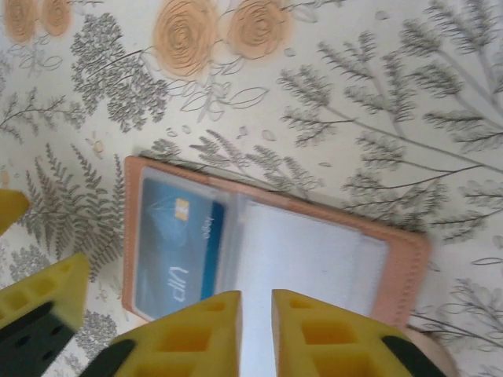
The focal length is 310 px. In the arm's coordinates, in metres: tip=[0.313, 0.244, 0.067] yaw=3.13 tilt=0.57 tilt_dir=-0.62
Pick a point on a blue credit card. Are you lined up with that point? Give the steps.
Blue credit card: at (181, 227)
Spot straight below the gripper: (308, 254)
Gap right in the image ~ -0.068 m
Gap up in the image ~ 0.007 m
Image right, in the arm's axes = (cos(yaw), sin(yaw)) = (cos(3.13), sin(3.13)) = (-1.000, 0.012)
Image up, in the arm's axes = (-sin(yaw), cos(yaw)) = (-0.012, -1.000)
Move = gap right * image right + gap up * image up = -0.068 * (-1.000, 0.012) + 0.007 * (-0.012, -1.000) = (0.068, -0.008) m
New position = tip + move = (0.313, 0.244) + (0.068, -0.008) = (0.381, 0.236) m
Distance to move = sqrt(0.068**2 + (-0.008)**2) = 0.068 m
Lined up (within 0.02 m)? 0.068 >= 0.02, so no
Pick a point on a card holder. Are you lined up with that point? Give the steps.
Card holder: at (360, 265)
Spot straight below the gripper: (308, 254)
Gap right in the image ~ 0.022 m
Gap up in the image ~ -0.003 m
Image right, in the arm's axes = (cos(yaw), sin(yaw)) = (cos(3.13), sin(3.13)) = (-1.000, 0.012)
Image up, in the arm's axes = (-sin(yaw), cos(yaw)) = (-0.012, -1.000)
Move = gap right * image right + gap up * image up = 0.022 * (-1.000, 0.012) + (-0.003) * (-0.012, -1.000) = (-0.022, 0.003) m
New position = tip + move = (0.313, 0.244) + (-0.022, 0.003) = (0.291, 0.247) m
Distance to move = sqrt((-0.022)**2 + 0.003**2) = 0.022 m
Lined up (within 0.02 m)? 0.022 >= 0.02, so no
